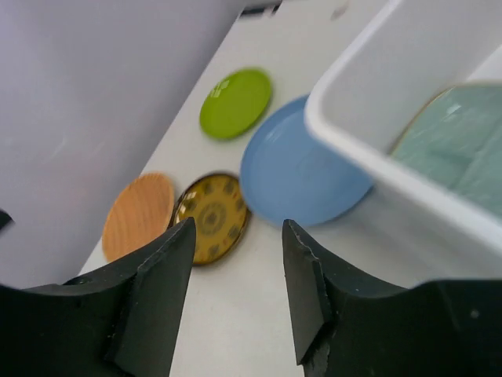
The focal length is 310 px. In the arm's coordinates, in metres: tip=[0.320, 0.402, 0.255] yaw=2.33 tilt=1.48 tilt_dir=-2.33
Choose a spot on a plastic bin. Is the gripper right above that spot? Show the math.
Plastic bin: pixel (420, 47)
Going straight down, the gripper lands at: (360, 314)
Gap right in the image ≈ 0.125 m
Gap up in the image ≈ 0.201 m
Image right, in the arm's axes = (cos(yaw), sin(yaw)) = (cos(2.33), sin(2.33)) = (-0.688, 0.725)
Image up, in the arm's axes = (-sin(yaw), cos(yaw)) = (-0.725, -0.688)
Move = gap right × image right + gap up × image up = 0.125 × (-0.688, 0.725) + 0.201 × (-0.725, -0.688) = (-0.232, -0.048) m
New position = tip + move = (0.320, 0.402) + (-0.232, -0.048) = (0.088, 0.354) m
Length of the move = √((-0.232)² + (-0.048)²) = 0.237 m
Lined up (within 0.02 m)? 0.237 ≥ 0.02, so no
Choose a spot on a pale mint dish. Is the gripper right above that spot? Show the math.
Pale mint dish: pixel (452, 141)
Going straight down, the gripper lands at: (360, 314)
Gap right in the image ≈ 0.130 m
Gap up in the image ≈ 0.147 m
Image right, in the arm's axes = (cos(yaw), sin(yaw)) = (cos(2.33), sin(2.33)) = (-0.688, 0.725)
Image up, in the arm's axes = (-sin(yaw), cos(yaw)) = (-0.725, -0.688)
Move = gap right × image right + gap up × image up = 0.130 × (-0.688, 0.725) + 0.147 × (-0.725, -0.688) = (-0.196, -0.007) m
New position = tip + move = (0.320, 0.402) + (-0.196, -0.007) = (0.124, 0.395) m
Length of the move = √((-0.196)² + (-0.007)²) = 0.196 m
Lined up (within 0.02 m)? 0.196 ≥ 0.02, so no
